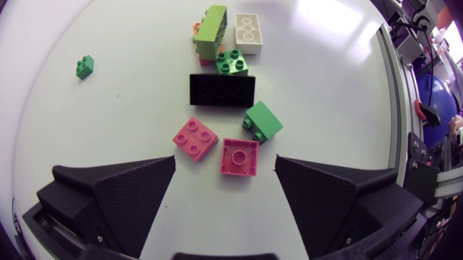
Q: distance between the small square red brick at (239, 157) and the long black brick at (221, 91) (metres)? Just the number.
0.065
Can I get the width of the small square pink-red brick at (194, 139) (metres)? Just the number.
0.034
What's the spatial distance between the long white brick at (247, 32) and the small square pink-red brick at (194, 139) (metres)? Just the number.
0.142
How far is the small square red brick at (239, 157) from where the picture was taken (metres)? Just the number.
0.144
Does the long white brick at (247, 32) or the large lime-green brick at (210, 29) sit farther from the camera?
long white brick
